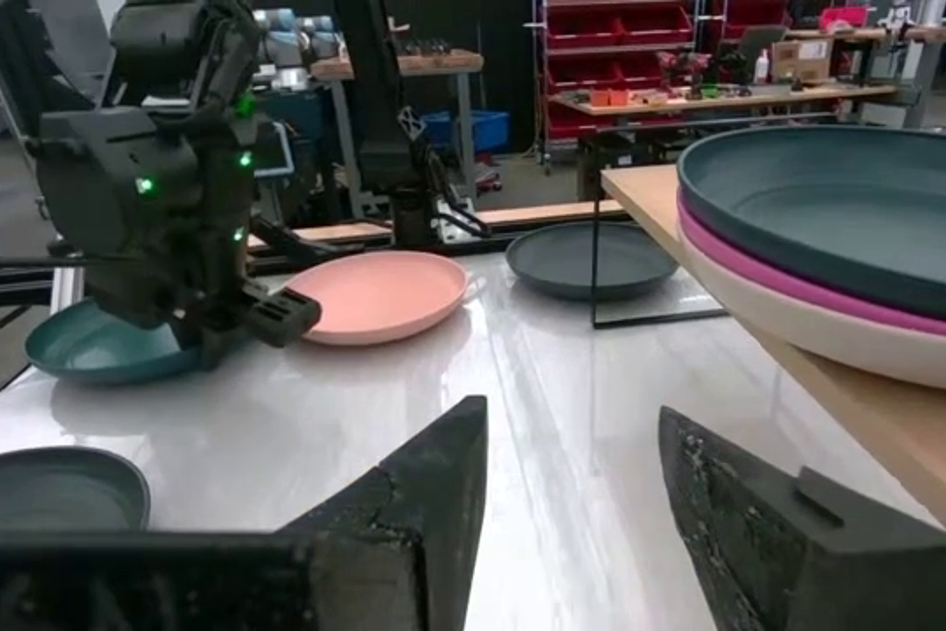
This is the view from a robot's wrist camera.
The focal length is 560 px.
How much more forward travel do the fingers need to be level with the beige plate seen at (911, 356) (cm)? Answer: 4.5 cm.
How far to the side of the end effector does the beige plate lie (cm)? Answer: 10.1 cm right.
